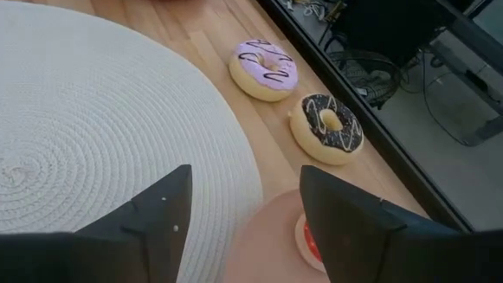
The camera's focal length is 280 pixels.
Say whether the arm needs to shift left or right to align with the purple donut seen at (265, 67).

right

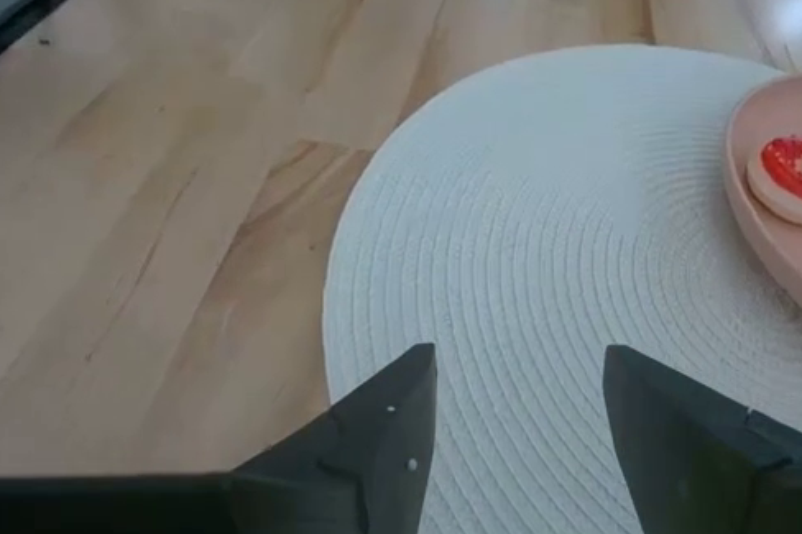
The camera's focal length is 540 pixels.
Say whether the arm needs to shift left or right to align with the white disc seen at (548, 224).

right

